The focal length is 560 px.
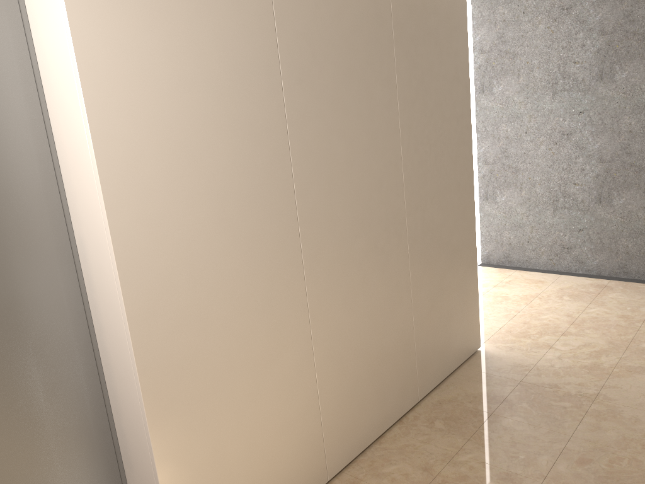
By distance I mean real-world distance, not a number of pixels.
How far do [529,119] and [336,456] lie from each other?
358 centimetres

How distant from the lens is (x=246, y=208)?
80.1 inches

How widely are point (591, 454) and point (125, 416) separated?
6.69 feet

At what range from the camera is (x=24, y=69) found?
1625 mm

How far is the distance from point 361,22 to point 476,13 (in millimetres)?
2972

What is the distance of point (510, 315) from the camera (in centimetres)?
419

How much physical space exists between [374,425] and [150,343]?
4.68ft

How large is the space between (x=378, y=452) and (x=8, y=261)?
1888mm

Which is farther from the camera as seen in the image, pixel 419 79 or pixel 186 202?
pixel 419 79

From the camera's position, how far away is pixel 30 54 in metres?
1.64

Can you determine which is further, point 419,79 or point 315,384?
point 419,79

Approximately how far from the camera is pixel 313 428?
2423 millimetres

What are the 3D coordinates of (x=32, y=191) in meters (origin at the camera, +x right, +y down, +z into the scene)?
(-0.86, -0.15, 1.66)

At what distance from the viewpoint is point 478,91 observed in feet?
16.8

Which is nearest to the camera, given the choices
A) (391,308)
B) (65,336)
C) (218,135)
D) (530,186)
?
(65,336)

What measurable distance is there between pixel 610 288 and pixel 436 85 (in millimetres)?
2574

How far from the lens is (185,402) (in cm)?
189

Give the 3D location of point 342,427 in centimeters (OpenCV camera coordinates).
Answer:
(9, 86, 258)

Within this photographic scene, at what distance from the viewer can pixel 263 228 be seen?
211cm

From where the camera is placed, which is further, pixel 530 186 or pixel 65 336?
pixel 530 186

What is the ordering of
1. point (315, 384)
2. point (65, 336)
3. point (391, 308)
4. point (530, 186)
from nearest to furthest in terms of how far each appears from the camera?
point (65, 336)
point (315, 384)
point (391, 308)
point (530, 186)

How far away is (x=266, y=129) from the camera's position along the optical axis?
2.08 metres

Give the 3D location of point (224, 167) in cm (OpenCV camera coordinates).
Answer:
(-34, -26, 194)
